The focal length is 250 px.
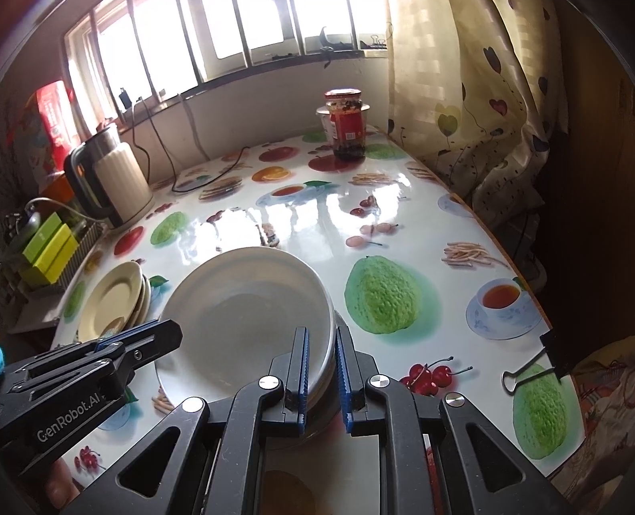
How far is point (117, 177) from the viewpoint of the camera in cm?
37.6

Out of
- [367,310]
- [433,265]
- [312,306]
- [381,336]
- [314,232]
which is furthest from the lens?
[314,232]

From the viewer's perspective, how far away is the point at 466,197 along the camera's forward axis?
48.5cm

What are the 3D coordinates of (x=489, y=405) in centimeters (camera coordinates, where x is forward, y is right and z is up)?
(13.3, 13.8, -11.5)

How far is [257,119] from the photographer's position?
1.898ft

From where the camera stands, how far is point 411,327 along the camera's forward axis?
0.652ft

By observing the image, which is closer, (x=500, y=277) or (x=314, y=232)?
(x=500, y=277)

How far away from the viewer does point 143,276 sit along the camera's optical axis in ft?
0.887

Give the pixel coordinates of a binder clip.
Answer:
(529, 366)

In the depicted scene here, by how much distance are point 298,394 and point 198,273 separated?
0.114 meters

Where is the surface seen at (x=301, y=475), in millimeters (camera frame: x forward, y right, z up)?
(126, -12, -157)

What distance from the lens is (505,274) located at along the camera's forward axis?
8.38 inches

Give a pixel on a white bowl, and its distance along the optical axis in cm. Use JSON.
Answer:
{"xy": [245, 310], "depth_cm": 15.5}

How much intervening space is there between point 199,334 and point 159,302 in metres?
0.174

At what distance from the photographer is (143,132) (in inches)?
20.42

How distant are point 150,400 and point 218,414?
203mm

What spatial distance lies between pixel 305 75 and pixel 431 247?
55.1cm

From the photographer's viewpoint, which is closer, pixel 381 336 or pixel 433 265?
pixel 381 336

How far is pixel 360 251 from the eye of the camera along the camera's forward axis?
27.2 centimetres
